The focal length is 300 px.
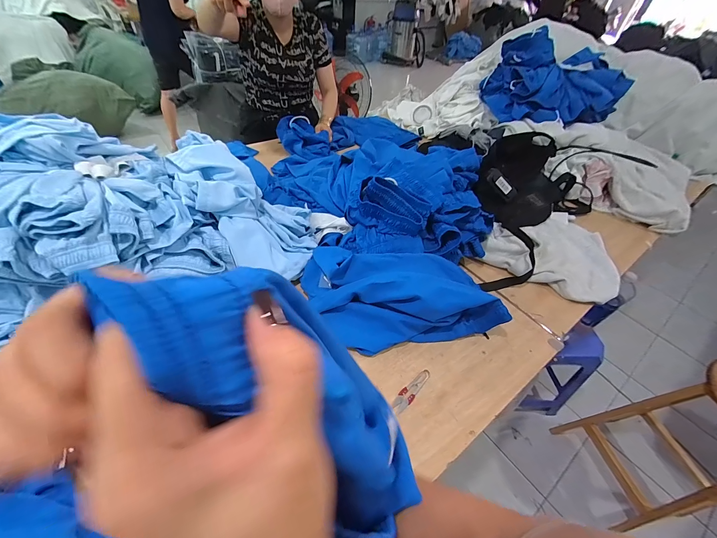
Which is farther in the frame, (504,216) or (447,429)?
(504,216)

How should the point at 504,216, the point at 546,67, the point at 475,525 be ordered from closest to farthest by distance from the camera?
the point at 475,525, the point at 504,216, the point at 546,67

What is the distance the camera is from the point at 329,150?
1.13 metres

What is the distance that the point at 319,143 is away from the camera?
111.9 centimetres

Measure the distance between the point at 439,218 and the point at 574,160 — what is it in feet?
1.99

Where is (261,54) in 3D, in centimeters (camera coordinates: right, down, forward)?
(-35.2, -78.2, 109.9)

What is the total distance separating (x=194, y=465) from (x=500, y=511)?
0.24 m

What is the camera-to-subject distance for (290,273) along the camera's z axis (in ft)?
2.24

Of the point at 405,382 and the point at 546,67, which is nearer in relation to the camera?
the point at 405,382

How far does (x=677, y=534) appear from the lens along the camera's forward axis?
1.06m

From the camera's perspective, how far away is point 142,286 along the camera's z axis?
95 mm

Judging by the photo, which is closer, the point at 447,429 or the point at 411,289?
the point at 447,429

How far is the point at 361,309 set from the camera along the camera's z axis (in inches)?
24.11

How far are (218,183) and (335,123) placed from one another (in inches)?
32.03

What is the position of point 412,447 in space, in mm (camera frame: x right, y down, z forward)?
(87, 287, 485)

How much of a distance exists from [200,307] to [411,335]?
21.65 inches

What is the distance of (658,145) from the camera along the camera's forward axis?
3.916 feet

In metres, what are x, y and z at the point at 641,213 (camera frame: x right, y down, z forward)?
(0.861, -0.170, 0.917)

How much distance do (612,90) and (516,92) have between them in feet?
0.90

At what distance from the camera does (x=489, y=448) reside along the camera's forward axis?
3.850 feet

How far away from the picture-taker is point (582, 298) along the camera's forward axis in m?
0.72

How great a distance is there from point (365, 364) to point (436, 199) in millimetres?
386

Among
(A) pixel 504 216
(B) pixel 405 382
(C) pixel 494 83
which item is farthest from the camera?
(C) pixel 494 83
